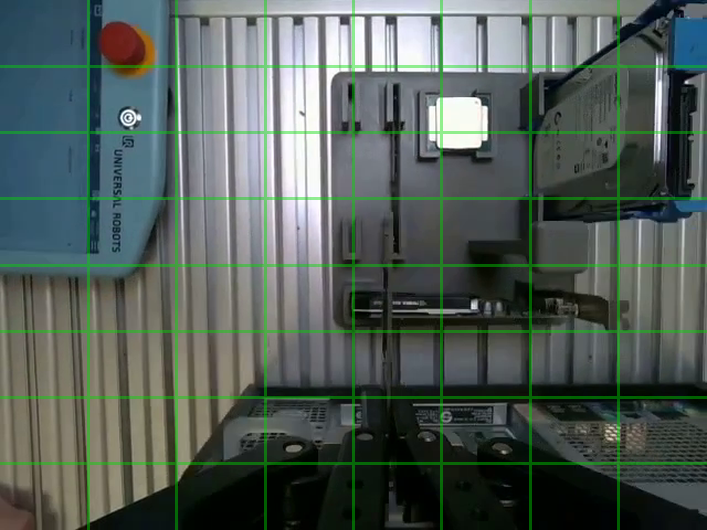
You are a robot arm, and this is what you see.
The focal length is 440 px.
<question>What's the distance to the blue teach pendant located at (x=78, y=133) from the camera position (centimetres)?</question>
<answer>33.5 cm.</answer>
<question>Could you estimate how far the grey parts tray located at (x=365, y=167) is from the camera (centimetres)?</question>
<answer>36.9 cm.</answer>
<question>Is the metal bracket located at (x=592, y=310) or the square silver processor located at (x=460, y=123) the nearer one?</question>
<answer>The metal bracket.</answer>
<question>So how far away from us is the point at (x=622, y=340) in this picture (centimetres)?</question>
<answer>39.3 cm.</answer>
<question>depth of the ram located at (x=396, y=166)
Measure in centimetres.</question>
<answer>36.7 cm.</answer>
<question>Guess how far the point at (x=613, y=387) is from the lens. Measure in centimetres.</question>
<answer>37.4 cm.</answer>
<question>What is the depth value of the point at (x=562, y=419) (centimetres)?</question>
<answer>34.0 cm.</answer>
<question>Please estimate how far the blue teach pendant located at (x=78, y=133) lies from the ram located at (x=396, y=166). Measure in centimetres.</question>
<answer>25.2 cm.</answer>
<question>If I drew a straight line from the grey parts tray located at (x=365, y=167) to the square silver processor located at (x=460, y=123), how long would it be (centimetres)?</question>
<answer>8.5 cm.</answer>
